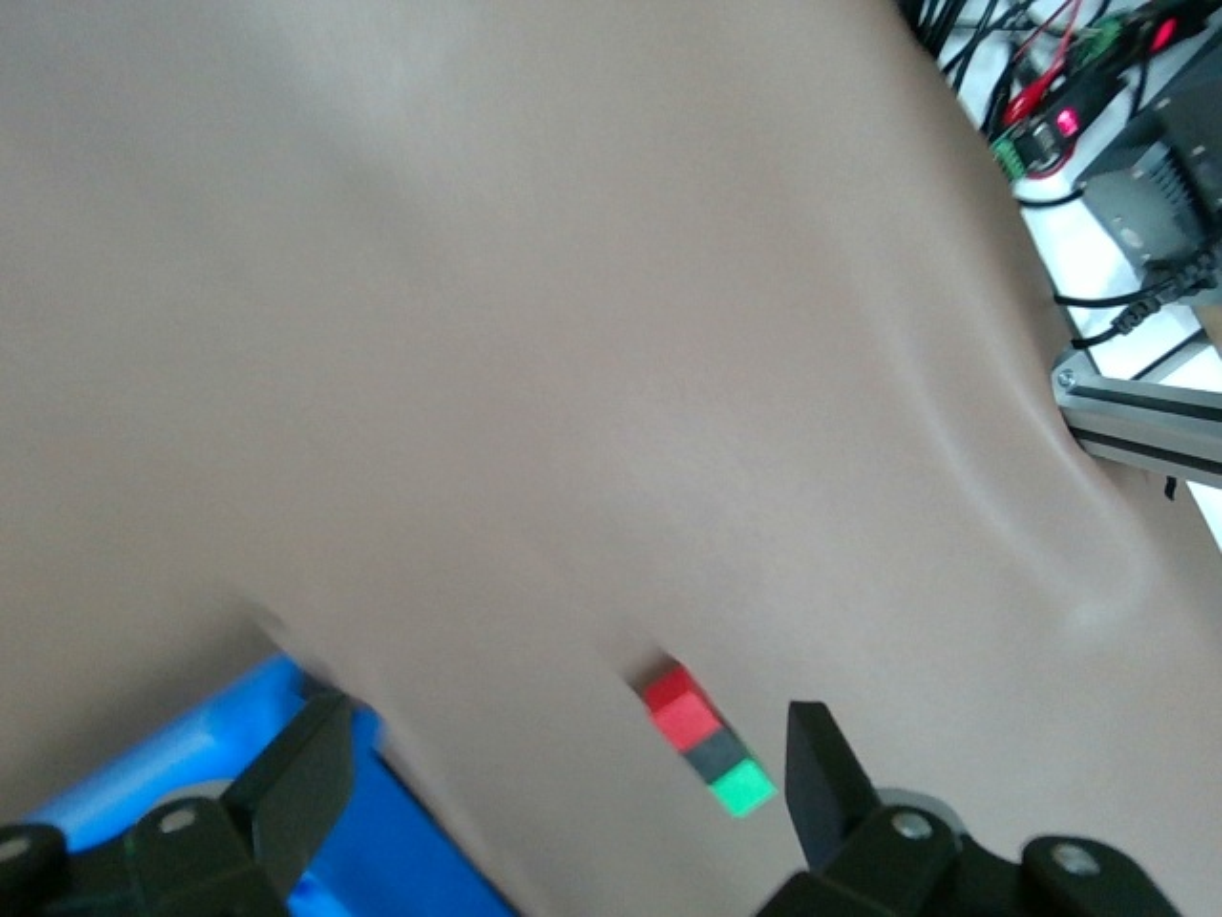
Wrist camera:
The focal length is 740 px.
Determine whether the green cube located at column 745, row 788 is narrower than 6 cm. Yes
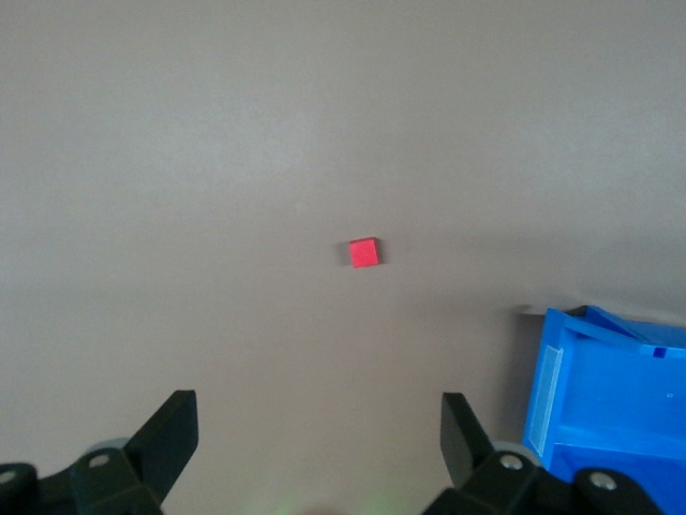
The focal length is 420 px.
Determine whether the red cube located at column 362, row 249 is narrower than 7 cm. Yes
